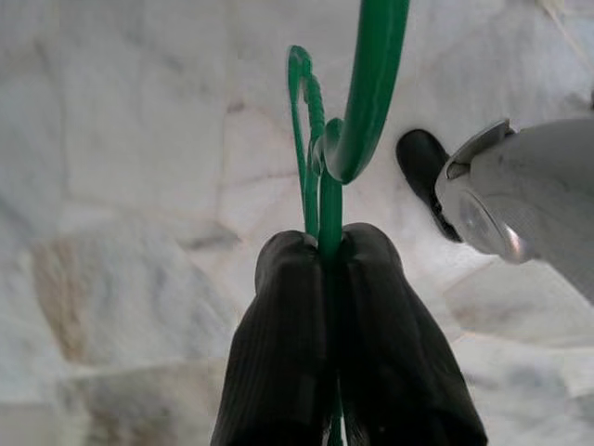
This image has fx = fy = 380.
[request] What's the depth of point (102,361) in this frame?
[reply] 80.4 centimeters.
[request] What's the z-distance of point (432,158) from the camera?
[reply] 56.2 centimeters.
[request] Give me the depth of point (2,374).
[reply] 86.8 centimeters.
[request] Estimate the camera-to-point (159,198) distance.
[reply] 69.5 centimeters.
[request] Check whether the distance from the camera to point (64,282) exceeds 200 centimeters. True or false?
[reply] False.
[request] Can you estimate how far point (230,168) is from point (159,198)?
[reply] 15.5 centimeters.
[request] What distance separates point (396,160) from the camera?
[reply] 60.6 centimeters.
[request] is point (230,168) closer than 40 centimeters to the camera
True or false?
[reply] False.
